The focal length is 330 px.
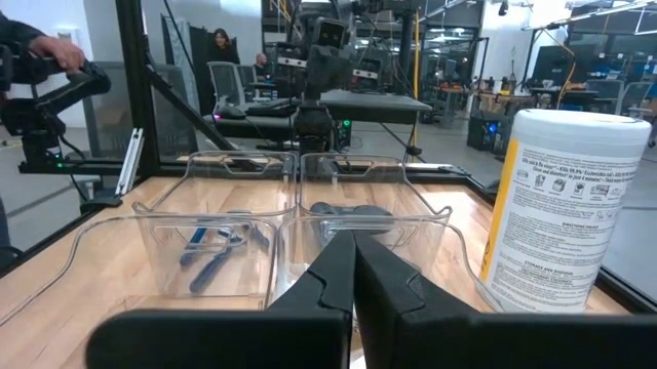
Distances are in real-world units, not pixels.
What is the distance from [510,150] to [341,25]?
0.363m

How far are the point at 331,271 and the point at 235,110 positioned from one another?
3.839 ft

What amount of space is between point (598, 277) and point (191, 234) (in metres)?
0.494

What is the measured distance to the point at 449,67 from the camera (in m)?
5.010

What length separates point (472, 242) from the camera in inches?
20.17

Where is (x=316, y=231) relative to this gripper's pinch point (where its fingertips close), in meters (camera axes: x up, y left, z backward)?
(-0.025, 0.020, -0.217)

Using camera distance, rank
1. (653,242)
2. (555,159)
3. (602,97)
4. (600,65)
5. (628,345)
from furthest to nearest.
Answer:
(600,65)
(602,97)
(653,242)
(555,159)
(628,345)

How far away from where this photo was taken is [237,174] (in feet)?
2.485

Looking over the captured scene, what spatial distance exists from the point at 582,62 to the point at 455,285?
545.9 cm

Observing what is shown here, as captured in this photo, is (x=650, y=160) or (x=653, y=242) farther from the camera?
(x=650, y=160)

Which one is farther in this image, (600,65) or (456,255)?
(600,65)

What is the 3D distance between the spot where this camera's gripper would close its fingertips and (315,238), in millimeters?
222

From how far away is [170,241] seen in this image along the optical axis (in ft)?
1.104

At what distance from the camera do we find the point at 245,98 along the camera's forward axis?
11.520 ft

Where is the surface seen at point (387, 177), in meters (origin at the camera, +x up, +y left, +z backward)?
(0.021, -0.145, -0.785)

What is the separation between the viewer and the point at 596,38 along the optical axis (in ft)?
14.651

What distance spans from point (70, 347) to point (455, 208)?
599 millimetres

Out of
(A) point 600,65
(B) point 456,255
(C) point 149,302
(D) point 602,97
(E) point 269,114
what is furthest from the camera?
(A) point 600,65

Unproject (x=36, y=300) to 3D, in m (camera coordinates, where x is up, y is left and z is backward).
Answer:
(-0.122, 0.308, -0.351)

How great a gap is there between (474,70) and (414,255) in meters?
5.391

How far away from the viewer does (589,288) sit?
13.23 inches

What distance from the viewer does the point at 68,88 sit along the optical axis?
28.19 inches

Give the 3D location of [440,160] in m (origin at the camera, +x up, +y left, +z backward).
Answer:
(0.340, -1.477, -4.273)

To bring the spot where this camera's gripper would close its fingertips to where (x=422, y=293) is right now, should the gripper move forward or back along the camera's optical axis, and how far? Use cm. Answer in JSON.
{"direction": "back", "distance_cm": 4.5}

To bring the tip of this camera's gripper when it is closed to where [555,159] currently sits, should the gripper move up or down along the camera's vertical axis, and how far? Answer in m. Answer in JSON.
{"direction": "up", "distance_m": 0.043}

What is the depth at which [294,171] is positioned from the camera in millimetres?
741
